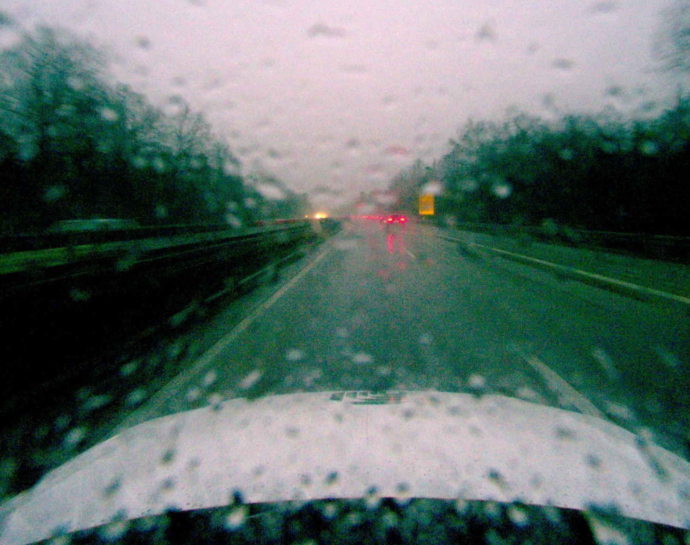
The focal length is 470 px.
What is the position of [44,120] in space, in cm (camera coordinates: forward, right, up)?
(4499, -2919, 1456)

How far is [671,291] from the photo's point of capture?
336 inches

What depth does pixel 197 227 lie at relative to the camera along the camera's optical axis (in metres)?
10.7

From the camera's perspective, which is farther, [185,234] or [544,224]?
[544,224]

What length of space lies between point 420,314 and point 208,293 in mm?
4010

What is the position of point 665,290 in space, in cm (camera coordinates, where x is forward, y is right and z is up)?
(879, 607, -34)

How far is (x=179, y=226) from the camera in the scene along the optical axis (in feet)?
32.3

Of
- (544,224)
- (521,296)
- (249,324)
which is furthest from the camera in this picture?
(544,224)

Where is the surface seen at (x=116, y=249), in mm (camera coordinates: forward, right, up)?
(7724, -3700, 395)

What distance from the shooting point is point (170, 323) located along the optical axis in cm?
683

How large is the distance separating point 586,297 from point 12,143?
4975cm

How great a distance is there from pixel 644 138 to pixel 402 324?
28.0 meters

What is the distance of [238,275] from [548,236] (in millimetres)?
19891

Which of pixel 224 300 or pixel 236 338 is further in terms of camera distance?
pixel 224 300

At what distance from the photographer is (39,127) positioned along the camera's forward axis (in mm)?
44796

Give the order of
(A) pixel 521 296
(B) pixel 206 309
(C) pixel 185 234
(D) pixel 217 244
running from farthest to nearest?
(D) pixel 217 244 > (C) pixel 185 234 > (A) pixel 521 296 > (B) pixel 206 309

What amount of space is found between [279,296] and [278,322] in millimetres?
2400

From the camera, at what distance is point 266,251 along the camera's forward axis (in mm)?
18028

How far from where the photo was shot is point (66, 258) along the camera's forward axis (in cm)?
646

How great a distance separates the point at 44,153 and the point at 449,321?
167 feet

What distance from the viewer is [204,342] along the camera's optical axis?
599cm

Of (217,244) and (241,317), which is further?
(217,244)

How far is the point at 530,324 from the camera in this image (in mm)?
6528
